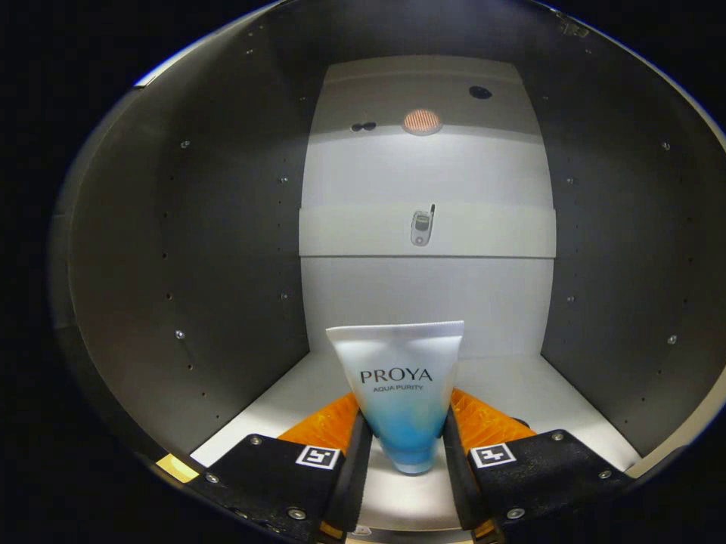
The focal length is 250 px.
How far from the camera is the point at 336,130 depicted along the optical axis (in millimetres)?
310

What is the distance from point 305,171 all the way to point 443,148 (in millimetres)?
191

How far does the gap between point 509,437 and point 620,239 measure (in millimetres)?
197

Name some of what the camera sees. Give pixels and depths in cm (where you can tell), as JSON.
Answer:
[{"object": "white-to-blue plastic squeeze tube", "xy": [401, 394], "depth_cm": 8.8}, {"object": "short antenna", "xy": [432, 210], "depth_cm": 28.1}, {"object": "round orange-pink disc", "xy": [421, 121], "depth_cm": 28.0}, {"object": "white horizontal rail", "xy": [502, 230], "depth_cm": 25.9}, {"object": "white cabinet", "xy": [147, 264]}]

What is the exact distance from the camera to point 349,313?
0.319 metres

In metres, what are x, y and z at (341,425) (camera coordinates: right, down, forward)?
(-0.014, 0.082, 0.095)

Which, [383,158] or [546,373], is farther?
[383,158]

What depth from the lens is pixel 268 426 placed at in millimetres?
175

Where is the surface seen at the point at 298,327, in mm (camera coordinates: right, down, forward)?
(-91, 85, 325)

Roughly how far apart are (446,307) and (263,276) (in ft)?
0.713

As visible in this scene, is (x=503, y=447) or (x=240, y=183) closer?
(x=503, y=447)

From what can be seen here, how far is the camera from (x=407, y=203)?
288 mm

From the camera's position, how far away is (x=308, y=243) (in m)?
0.323

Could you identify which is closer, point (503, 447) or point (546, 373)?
point (503, 447)

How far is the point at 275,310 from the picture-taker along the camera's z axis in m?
0.278

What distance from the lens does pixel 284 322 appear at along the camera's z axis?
29.4cm

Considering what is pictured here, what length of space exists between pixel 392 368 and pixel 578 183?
0.279 meters

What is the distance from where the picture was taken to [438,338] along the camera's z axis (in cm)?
8.4
